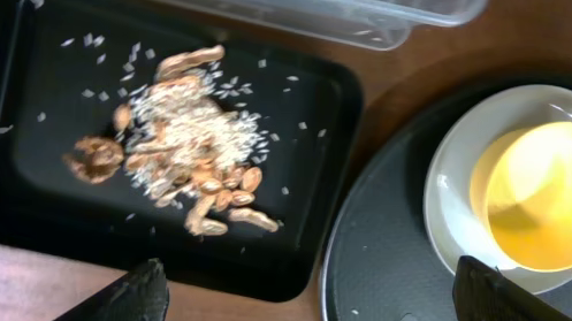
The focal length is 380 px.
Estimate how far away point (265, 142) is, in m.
0.31
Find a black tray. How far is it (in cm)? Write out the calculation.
Pixel: (22, 206)
Opposite edges: (107, 263), (169, 16)
Size in pixels = sqrt((169 - 107)^2 + (263 - 16)^2) = 255 px
True size ≈ 19.1 cm
Depth = focal length * true size / size in pixels = 380 * 19.1 / 255 = 28.5 cm
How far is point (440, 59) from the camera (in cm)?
31.7
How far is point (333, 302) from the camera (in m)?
0.33
